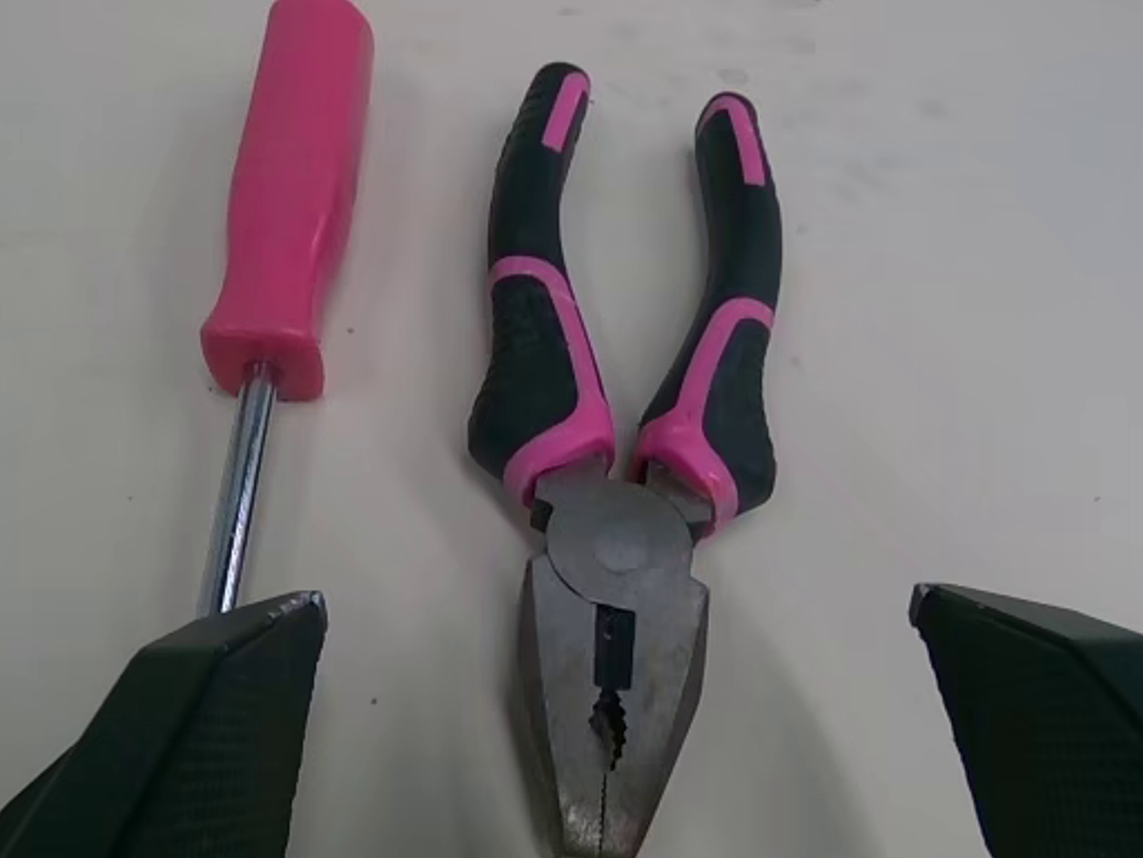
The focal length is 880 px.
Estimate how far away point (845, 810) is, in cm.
12.7
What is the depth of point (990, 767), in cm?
8.6
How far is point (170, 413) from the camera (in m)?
0.151
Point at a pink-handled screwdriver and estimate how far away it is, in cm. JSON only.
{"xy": [275, 244], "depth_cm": 15.0}
